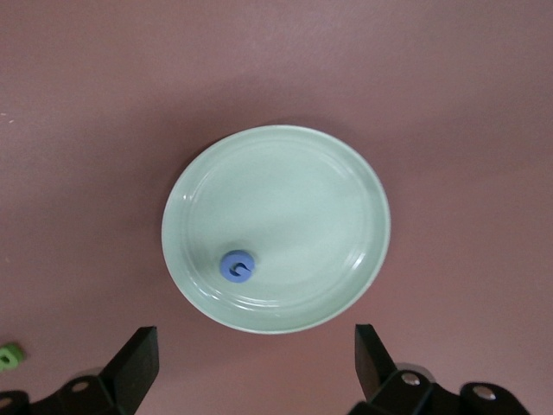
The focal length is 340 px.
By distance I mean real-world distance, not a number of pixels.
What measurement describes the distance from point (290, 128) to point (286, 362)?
261mm

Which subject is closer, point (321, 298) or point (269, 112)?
point (269, 112)

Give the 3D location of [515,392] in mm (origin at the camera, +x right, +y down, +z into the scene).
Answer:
(302, 235, 423)

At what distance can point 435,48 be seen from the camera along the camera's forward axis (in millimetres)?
270

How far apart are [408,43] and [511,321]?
0.329m

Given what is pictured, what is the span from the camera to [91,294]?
321mm

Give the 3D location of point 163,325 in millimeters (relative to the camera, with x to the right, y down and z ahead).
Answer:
(-117, 119, 341)

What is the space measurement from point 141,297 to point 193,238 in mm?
90

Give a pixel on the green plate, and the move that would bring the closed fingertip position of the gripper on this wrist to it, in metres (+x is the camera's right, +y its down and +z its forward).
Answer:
(285,199), offset (0.017, -0.068, 0.136)

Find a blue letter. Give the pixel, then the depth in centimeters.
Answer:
(237,265), 31.4 centimeters

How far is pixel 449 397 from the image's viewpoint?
10.2 cm

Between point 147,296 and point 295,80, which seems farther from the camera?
point 147,296

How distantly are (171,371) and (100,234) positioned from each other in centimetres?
17.2

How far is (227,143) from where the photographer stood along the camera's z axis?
25.9cm

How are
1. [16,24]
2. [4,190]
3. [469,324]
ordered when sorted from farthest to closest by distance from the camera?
[469,324] > [4,190] > [16,24]

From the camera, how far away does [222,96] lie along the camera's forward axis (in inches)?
10.58

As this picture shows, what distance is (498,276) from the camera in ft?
1.168

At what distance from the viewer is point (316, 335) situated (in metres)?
0.362

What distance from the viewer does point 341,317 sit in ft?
1.171
